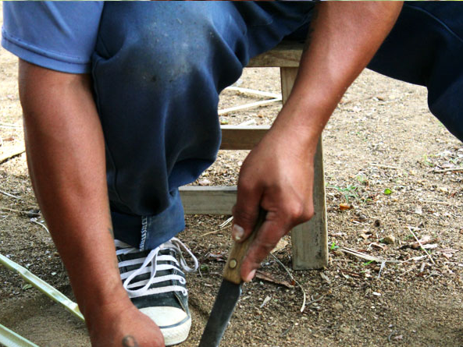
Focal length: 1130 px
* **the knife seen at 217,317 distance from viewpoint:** 135.4 centimeters
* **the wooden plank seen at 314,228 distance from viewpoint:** 171.8 centimeters
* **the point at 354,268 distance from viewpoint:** 175.0 centimeters
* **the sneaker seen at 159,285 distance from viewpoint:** 158.4 centimeters
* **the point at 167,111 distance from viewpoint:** 139.9 centimeters
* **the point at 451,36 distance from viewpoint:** 151.1 centimeters
